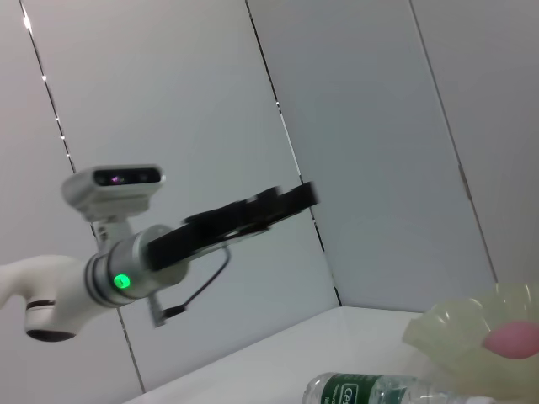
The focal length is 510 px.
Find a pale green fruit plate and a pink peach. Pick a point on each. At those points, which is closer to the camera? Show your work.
Pale green fruit plate: at (459, 337), depth ~ 59.0 cm
Pink peach: at (514, 337), depth ~ 48.7 cm
Depths: 48.7 < 59.0
Closer to the camera: pink peach
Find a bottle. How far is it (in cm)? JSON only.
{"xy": [362, 391], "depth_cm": 44.8}
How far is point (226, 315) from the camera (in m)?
0.931
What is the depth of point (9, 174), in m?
0.806
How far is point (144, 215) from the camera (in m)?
0.890
